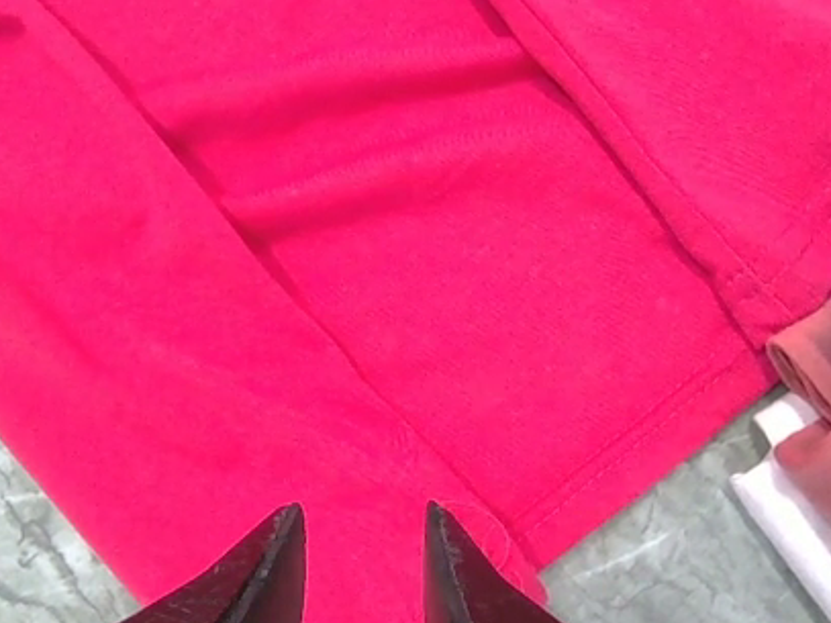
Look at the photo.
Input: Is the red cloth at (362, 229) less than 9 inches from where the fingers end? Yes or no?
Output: Yes
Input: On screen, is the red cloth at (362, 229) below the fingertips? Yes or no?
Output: No
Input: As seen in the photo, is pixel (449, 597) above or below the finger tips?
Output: Below
